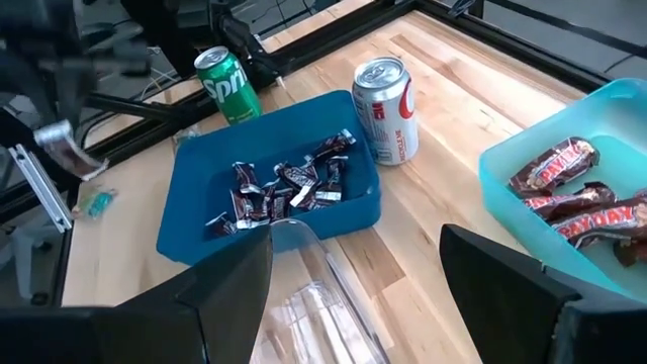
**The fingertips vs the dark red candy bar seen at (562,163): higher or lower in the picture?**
lower

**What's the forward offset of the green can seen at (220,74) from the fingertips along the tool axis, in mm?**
403 millimeters

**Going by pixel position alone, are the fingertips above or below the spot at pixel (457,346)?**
above

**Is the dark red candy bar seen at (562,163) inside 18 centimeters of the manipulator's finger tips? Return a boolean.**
false

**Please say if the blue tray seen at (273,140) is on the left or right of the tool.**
left

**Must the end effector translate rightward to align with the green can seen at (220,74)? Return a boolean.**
false

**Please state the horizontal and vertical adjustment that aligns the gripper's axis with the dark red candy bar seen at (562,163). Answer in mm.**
222 millimeters right; 41 millimeters down

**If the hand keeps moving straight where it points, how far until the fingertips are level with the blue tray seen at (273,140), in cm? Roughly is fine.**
37 centimeters

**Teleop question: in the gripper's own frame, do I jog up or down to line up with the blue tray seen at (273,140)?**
down

